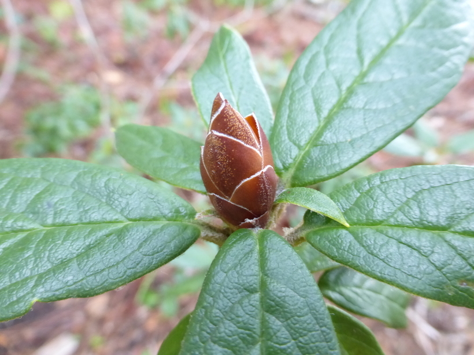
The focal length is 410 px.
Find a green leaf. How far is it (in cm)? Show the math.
Position in the image: (231, 79)
Edge pixels: (213, 38), (267, 135)
Size in pixels = sqrt((267 - 213)^2 + (135 - 38)^2) = 111 px
Real size: about 2.3 cm
Distance from the camera = focal length * real size / size in pixels = 410 * 2.3 / 111 = 8.5 cm
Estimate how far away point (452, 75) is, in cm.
7.2
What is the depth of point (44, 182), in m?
0.071
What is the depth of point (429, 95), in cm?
7.1
